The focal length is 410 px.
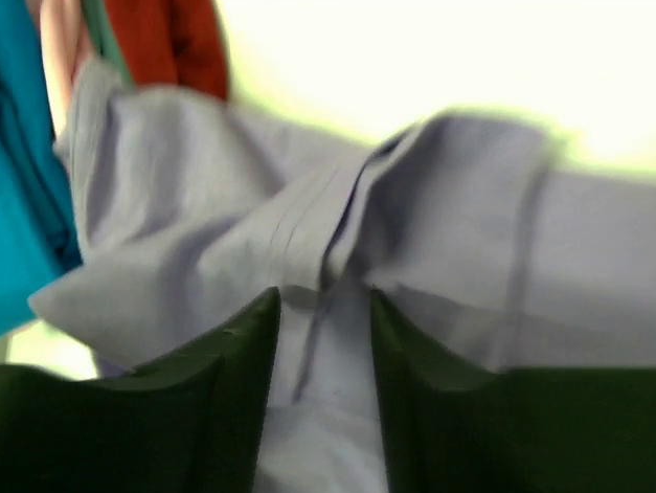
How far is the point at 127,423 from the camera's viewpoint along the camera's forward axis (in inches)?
1.52

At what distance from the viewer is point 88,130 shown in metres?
0.168

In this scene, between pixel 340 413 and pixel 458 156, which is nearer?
pixel 458 156

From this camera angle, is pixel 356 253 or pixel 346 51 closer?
pixel 356 253

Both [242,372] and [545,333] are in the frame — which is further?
[545,333]

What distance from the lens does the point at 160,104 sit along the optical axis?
0.551 feet

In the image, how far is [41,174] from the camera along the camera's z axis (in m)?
0.188

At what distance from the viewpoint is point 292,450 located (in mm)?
176

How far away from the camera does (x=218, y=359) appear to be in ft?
0.276

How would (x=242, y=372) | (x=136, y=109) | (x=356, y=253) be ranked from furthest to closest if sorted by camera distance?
(x=136, y=109), (x=356, y=253), (x=242, y=372)

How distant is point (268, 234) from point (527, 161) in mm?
86

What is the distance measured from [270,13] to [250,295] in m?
0.143

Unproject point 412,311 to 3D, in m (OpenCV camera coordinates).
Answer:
(0.030, 0.023, 0.145)

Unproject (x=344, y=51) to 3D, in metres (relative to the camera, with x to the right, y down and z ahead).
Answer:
(0.007, -0.085, 0.177)

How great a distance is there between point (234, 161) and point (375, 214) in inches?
2.36

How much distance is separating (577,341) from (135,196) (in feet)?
0.544

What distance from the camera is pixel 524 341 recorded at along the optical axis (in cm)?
12.8

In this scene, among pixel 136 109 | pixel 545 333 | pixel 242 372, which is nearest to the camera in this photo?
pixel 242 372

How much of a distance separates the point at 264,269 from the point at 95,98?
10.3 cm

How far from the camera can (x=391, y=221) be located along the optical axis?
14.4 cm

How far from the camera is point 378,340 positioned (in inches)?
3.79

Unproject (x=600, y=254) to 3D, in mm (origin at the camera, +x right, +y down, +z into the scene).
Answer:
(79, 2, 116)

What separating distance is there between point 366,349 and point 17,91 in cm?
20.5
